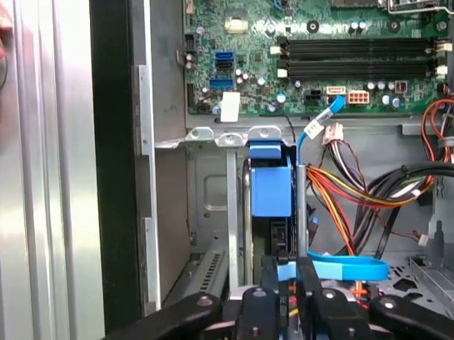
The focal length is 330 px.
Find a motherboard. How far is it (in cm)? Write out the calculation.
Position in the image: (291, 27)
Opposite edges: (184, 27), (448, 27)
Size in the image = 448 - 184 = 264 px
True size ≈ 24.6 cm
Depth = focal length · true size / size in the image = 330 · 24.6 / 264 = 30.8 cm
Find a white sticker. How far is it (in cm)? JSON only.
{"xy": [231, 97], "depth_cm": 25.7}
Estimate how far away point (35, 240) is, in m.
0.344
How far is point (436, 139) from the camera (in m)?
0.306
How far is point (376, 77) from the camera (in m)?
0.304
